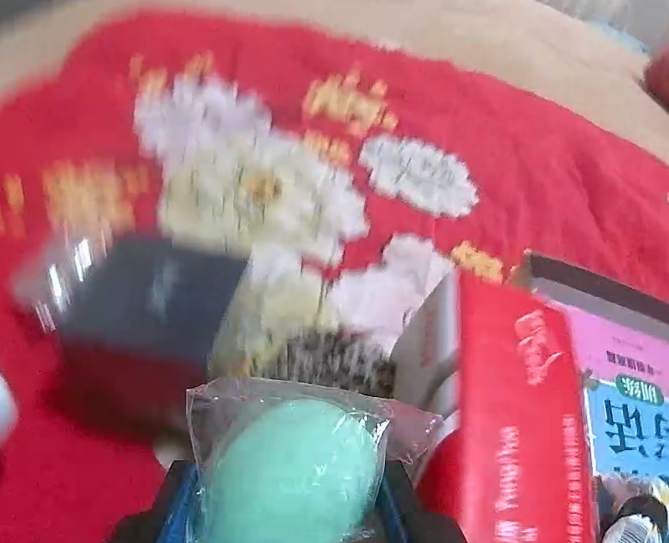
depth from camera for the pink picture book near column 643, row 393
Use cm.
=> 28.7 centimeters
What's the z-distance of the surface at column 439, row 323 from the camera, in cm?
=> 19.1 centimeters
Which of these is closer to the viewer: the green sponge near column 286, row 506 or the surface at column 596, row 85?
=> The green sponge near column 286, row 506
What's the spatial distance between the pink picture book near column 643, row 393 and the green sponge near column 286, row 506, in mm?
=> 307 millimeters
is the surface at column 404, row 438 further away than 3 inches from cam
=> Yes
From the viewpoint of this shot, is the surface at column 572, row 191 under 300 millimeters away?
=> No
